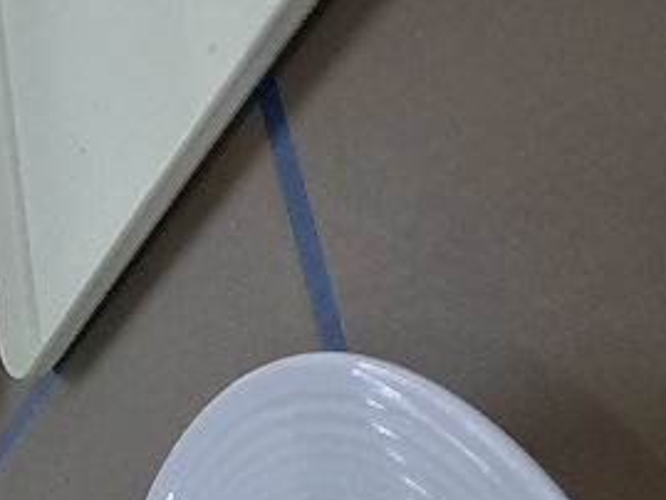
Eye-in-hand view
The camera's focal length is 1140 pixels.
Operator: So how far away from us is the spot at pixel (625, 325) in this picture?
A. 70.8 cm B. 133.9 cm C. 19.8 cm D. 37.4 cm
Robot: C
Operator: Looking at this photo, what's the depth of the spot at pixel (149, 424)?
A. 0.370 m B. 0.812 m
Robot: A
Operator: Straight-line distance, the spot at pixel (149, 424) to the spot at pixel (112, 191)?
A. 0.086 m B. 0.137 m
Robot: A
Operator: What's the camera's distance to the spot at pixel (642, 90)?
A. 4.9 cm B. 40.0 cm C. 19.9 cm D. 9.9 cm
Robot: C
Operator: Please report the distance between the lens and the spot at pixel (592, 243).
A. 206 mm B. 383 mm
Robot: A
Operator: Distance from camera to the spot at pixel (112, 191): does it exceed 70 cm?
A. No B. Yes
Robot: A
